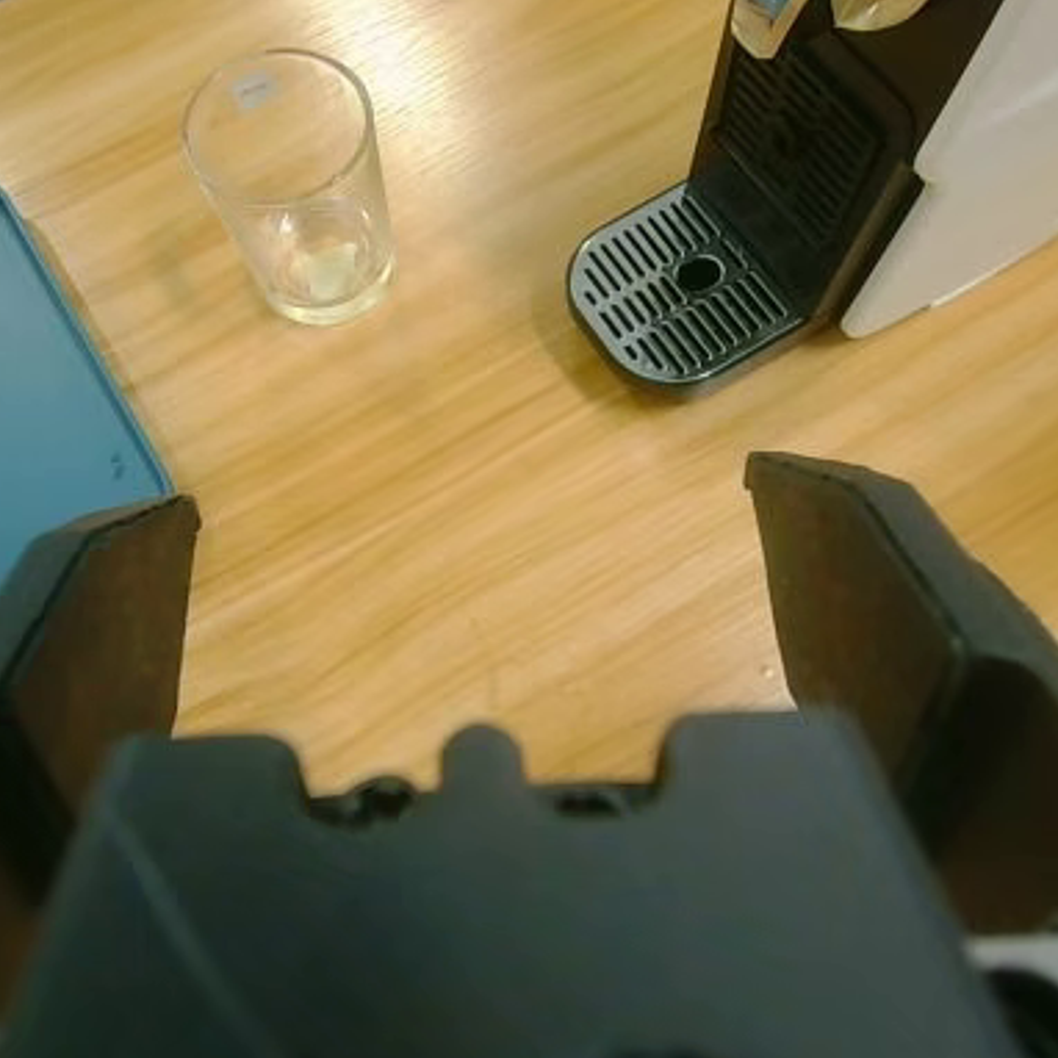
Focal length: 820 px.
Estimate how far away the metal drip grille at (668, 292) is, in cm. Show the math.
Physical size ≈ 8.2 cm
Edge pixels: (609, 224), (732, 367)
Size in the image = √((732 - 609)² + (367 - 224)²) = 189 px
Depth = focal length × physical size / size in the image = 820 × 8.2 / 189 = 35.6 cm
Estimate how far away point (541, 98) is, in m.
0.40
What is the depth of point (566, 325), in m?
0.37
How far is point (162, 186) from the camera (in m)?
0.40
